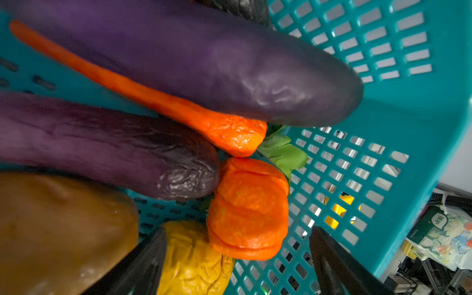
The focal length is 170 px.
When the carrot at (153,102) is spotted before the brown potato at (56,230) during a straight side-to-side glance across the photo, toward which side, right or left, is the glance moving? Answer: left
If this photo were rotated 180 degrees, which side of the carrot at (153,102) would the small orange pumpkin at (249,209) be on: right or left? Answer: left
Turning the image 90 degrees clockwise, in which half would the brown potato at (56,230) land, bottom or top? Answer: top
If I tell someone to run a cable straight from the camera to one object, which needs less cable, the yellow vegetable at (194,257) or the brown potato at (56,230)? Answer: the brown potato
